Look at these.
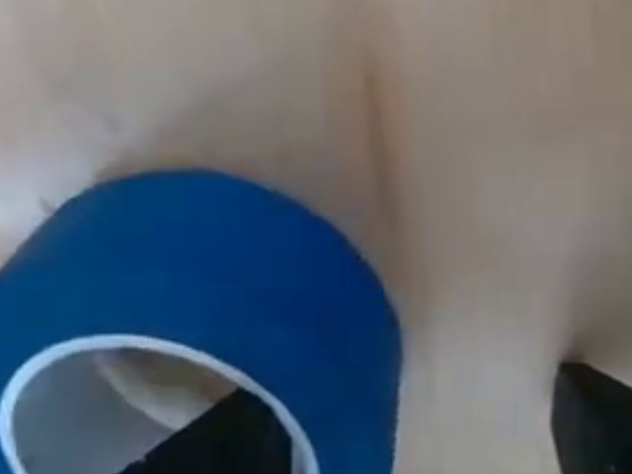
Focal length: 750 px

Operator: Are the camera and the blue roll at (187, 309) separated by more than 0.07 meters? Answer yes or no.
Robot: yes
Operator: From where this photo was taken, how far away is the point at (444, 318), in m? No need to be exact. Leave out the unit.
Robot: 0.10
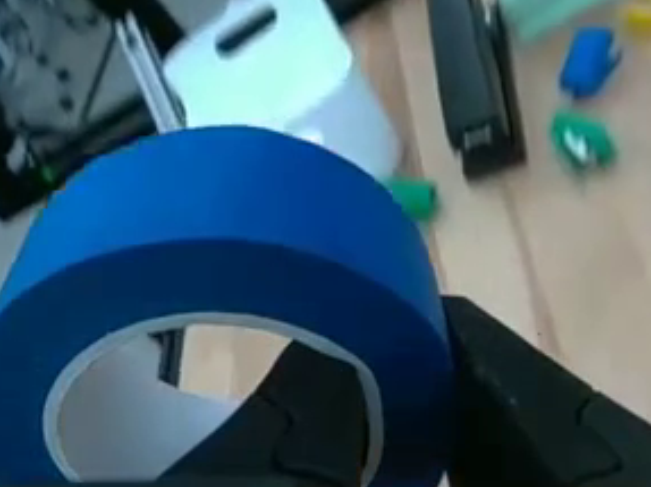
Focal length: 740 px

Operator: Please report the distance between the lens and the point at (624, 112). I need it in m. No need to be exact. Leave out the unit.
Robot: 0.39
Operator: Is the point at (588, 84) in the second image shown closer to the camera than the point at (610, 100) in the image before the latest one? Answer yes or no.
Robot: no
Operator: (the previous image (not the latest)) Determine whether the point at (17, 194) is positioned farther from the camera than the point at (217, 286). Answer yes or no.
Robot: yes
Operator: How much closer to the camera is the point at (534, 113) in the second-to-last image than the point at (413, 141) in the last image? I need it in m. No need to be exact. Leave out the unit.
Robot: 0.39
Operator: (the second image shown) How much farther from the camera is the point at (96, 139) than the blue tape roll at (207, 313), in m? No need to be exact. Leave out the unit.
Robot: 0.65
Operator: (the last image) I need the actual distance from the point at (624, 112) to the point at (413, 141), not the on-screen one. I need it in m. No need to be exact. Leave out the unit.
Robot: 0.13
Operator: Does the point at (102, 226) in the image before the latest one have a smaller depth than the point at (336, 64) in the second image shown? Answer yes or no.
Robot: yes
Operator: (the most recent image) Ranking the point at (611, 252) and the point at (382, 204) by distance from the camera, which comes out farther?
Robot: point at (611, 252)
